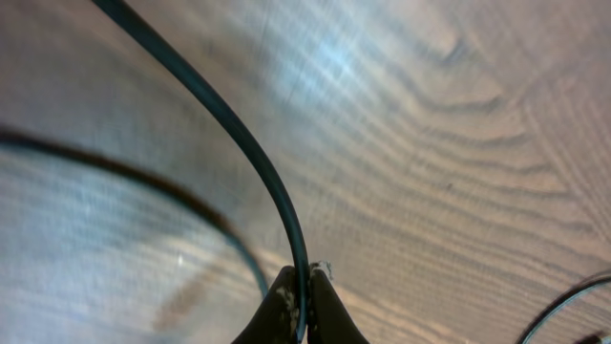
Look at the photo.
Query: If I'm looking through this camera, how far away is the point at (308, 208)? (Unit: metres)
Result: 0.142
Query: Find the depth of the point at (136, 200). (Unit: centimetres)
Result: 12.0
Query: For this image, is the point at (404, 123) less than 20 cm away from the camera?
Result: Yes.
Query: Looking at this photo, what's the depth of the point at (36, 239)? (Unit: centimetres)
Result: 11.7
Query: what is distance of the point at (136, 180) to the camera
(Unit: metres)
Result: 0.116
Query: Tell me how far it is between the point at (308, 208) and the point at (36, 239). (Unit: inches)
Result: 4.2
